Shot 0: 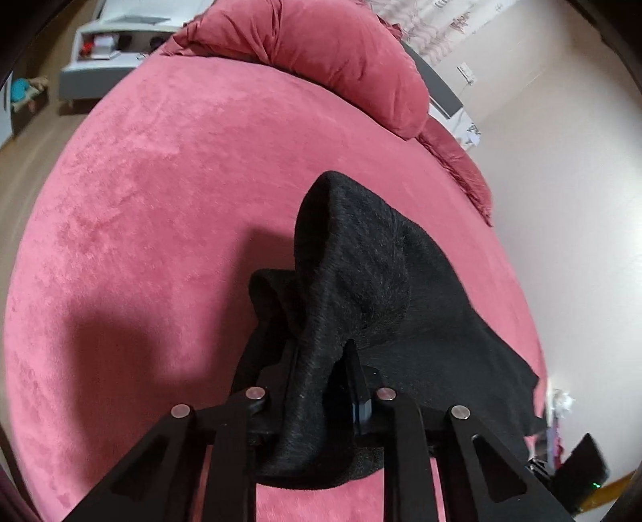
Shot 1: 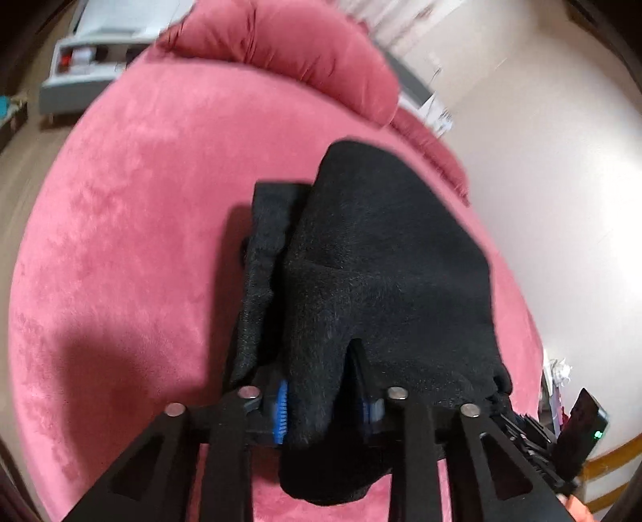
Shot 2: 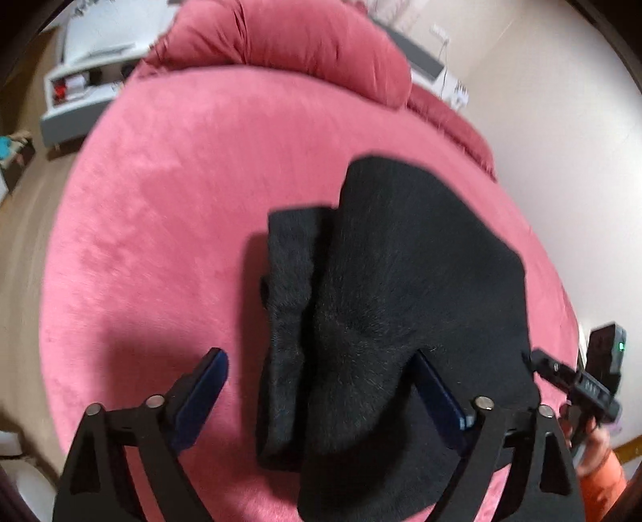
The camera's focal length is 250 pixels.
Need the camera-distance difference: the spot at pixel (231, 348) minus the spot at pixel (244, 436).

~3.0 cm.

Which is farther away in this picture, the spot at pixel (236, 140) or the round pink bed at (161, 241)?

The spot at pixel (236, 140).

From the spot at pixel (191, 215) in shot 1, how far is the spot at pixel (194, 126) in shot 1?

~17.3 cm.

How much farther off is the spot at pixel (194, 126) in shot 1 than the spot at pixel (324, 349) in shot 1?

~15.7 cm.

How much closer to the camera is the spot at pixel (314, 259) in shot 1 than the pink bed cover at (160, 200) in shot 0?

3.1 cm.

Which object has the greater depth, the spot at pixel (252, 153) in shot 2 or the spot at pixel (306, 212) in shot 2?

The spot at pixel (252, 153) in shot 2.

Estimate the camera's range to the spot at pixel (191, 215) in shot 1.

~20.1 cm.

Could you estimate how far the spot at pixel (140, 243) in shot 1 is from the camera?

~16.1 cm.

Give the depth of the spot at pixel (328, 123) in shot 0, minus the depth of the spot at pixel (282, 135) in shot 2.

6.8 cm.

